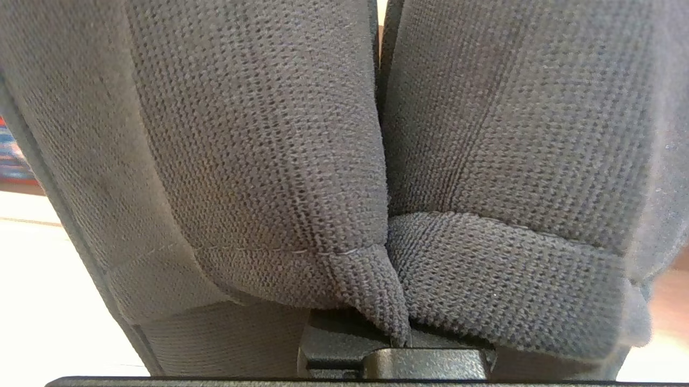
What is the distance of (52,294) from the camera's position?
0.755 meters

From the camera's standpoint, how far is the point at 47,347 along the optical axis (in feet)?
2.229

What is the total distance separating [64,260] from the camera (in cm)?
81.1

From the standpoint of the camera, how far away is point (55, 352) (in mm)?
675

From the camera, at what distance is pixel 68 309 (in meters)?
0.734

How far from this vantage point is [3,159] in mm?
818

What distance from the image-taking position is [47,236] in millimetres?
844

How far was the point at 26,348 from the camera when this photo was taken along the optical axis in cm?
67.4

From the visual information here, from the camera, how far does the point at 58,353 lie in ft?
2.214
